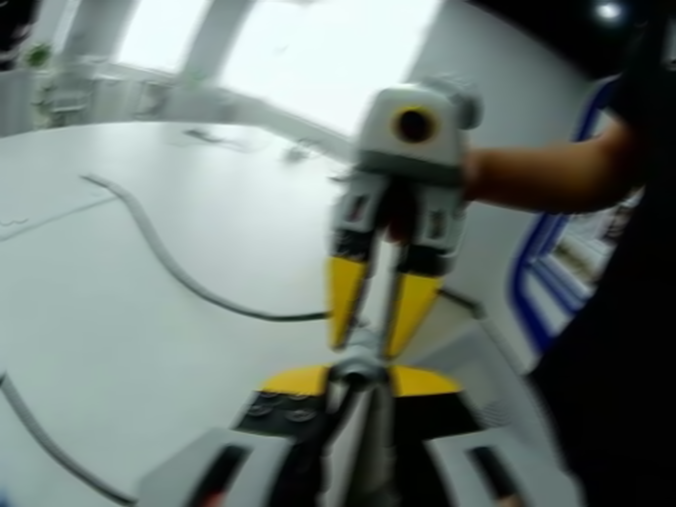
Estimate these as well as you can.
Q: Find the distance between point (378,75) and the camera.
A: approximately 2.08 meters
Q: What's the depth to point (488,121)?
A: approximately 1.93 meters
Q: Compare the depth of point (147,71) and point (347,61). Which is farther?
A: point (147,71)
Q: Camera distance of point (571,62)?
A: approximately 1.44 meters
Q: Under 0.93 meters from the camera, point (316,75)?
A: no
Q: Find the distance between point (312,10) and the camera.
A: approximately 1.95 meters
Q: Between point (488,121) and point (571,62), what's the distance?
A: approximately 1.15 meters
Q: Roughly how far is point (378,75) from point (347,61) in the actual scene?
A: approximately 0.32 meters
